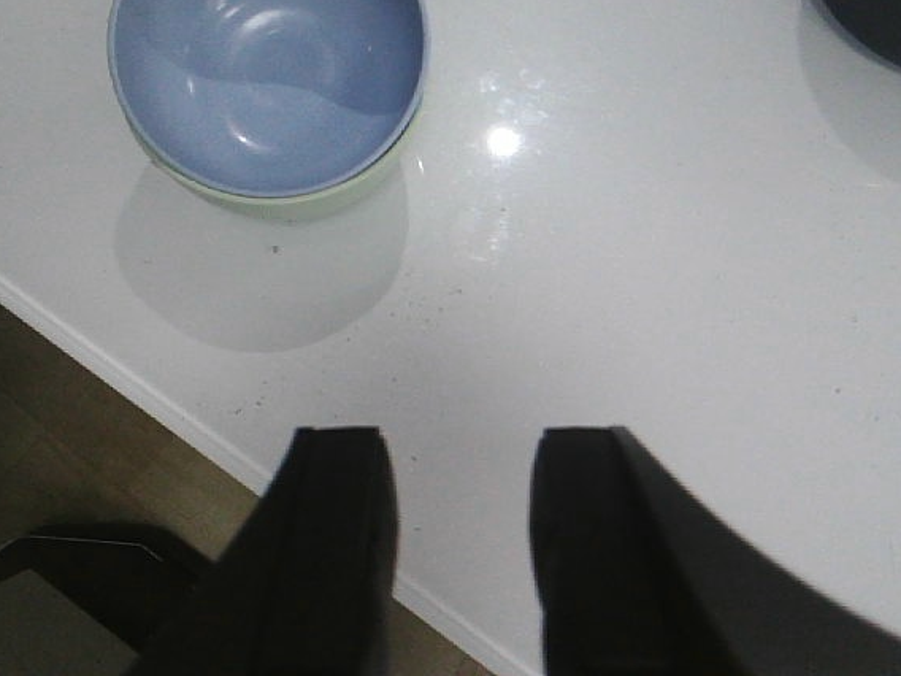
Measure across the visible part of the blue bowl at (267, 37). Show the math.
Actual size: about 13.3 cm
Edge pixels: (110, 58), (425, 58)
Size in pixels = 425 - 110 = 315 px
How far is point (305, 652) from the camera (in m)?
0.07
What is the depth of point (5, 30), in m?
0.42
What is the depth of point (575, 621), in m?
0.08
